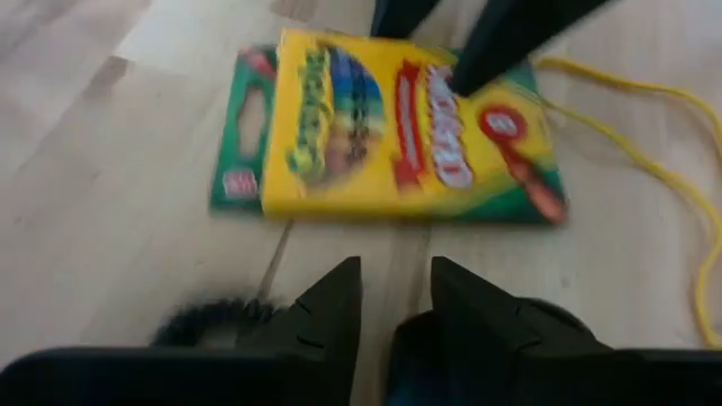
Given the gripper's current pointing direction, how far ahead of the fingertips is the yellow-and-green crayon box near <389, 148>? Roughly is fine. Answer in a sentence.

Ignoring sideways offset, the yellow-and-green crayon box near <389, 148> is ahead of the fingertips along the tool axis by 15 millimetres.

Exercise: find the lateral displacement from the fingertips to the yellow-and-green crayon box near <389, 148>. Roughly is fine. Answer in a sentence.

To line the gripper up with the yellow-and-green crayon box near <389, 148>, it needs to move 2 millimetres to the left.

If I want the jaws centered on the yellow-and-green crayon box near <389, 148> vertically in the wrist view, how far up or down do I go? Roughly is fine. Answer in a sentence.

In the end effector frame, the vertical misalignment between the approach axis and the yellow-and-green crayon box near <389, 148> is 34 millimetres up.

